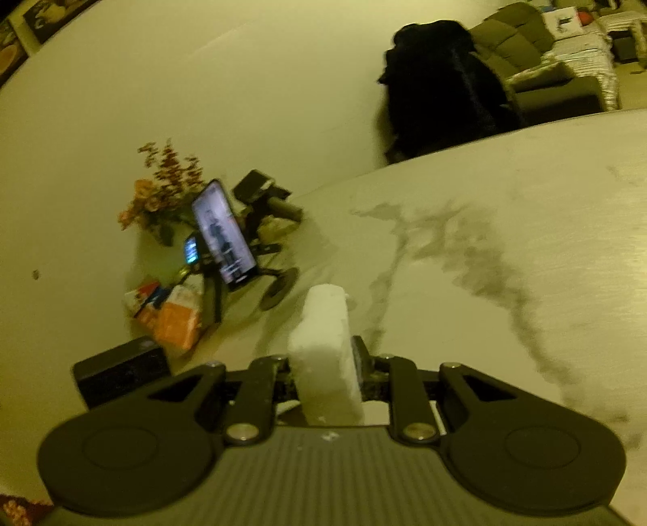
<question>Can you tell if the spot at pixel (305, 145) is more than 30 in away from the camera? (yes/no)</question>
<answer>Yes.</answer>
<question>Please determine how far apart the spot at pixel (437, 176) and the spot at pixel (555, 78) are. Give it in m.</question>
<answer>~0.800 m</answer>
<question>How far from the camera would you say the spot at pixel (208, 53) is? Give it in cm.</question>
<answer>The depth is 71.8 cm.</answer>
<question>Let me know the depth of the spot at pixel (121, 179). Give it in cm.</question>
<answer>I'd say 66.3 cm.</answer>
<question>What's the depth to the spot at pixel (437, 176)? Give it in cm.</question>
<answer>34.1 cm or so.</answer>
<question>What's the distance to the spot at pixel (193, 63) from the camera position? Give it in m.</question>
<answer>Depth: 0.703 m.</answer>
